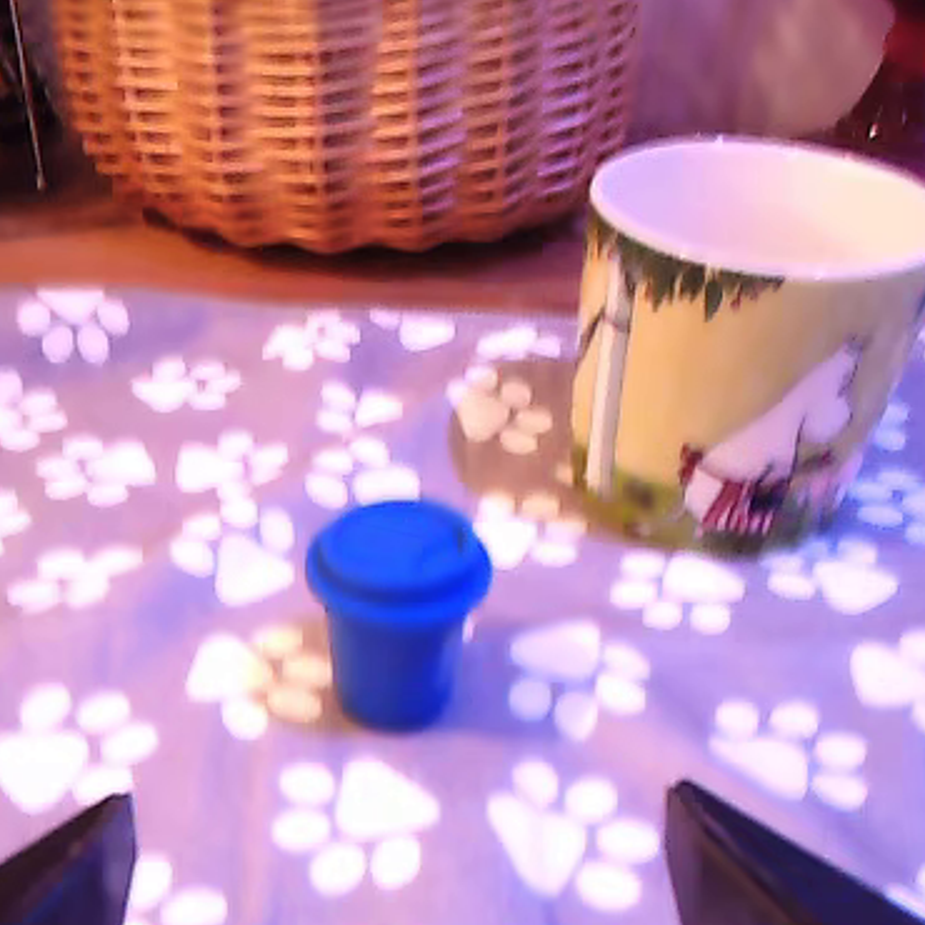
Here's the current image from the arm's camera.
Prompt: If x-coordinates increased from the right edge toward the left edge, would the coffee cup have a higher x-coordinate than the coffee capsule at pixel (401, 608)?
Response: no

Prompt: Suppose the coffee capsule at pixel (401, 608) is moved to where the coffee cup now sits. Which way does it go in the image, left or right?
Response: right

